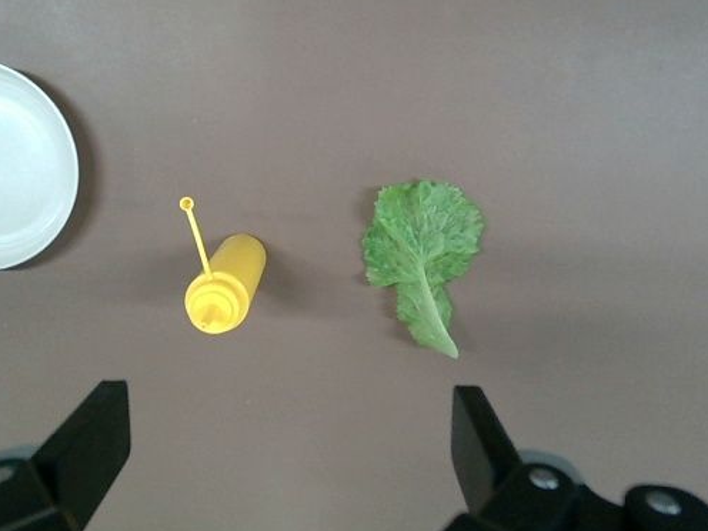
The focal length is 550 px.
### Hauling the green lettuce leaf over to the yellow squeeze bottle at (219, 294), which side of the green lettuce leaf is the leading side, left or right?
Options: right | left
left

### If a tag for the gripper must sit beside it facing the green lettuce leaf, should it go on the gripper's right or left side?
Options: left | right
right

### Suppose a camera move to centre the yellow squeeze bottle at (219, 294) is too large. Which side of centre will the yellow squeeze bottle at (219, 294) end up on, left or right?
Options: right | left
right

